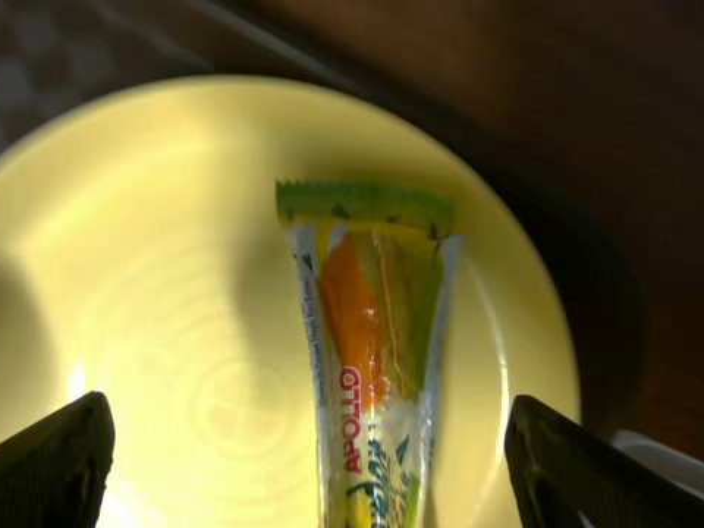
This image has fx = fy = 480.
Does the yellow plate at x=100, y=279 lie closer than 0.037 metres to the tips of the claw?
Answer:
No
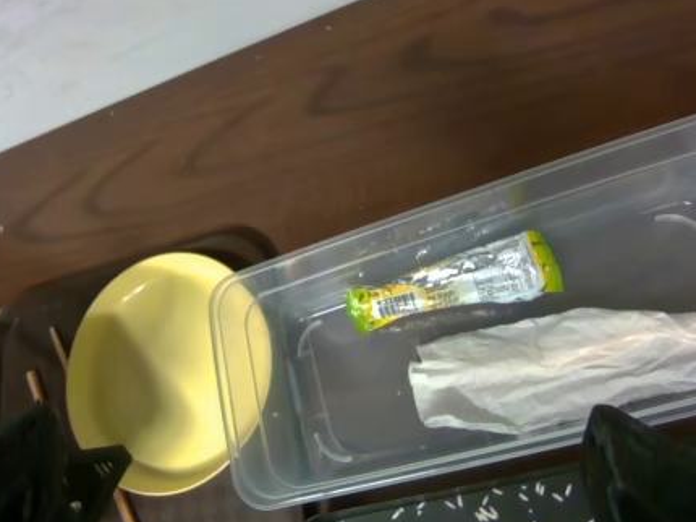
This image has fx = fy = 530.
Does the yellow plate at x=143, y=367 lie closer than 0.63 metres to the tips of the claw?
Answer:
Yes
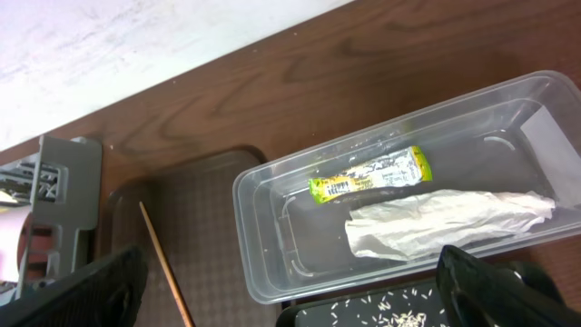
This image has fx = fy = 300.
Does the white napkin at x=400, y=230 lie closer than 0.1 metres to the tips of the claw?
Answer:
No
